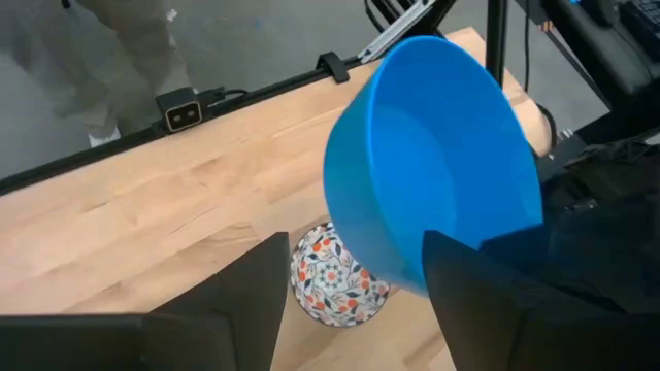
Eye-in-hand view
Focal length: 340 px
Q: how far are the fingertips from the blue bowl at pixel <433, 170>? The separation between the fingertips and the blue bowl at pixel <433, 170> measures 9.8 centimetres.
